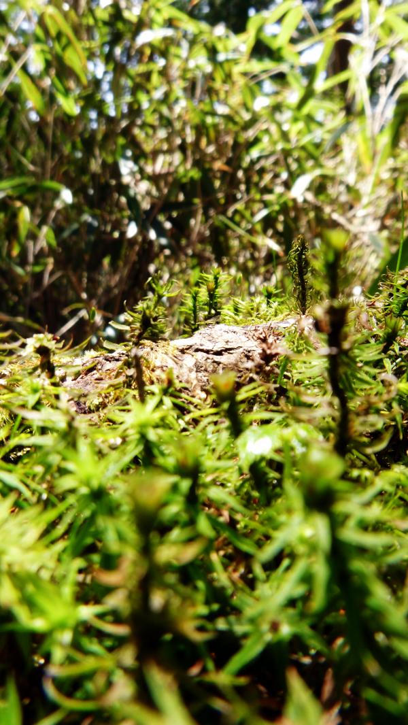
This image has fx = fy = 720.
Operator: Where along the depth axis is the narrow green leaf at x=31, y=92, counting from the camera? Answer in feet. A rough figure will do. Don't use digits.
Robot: Five feet.
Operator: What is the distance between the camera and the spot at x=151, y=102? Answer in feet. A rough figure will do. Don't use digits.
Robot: Six feet.
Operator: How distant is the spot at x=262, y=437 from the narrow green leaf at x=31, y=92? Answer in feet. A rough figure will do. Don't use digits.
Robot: Three feet.
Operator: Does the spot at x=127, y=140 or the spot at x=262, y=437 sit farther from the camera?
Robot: The spot at x=127, y=140.
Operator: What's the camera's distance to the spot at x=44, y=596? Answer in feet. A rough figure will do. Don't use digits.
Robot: Two feet.
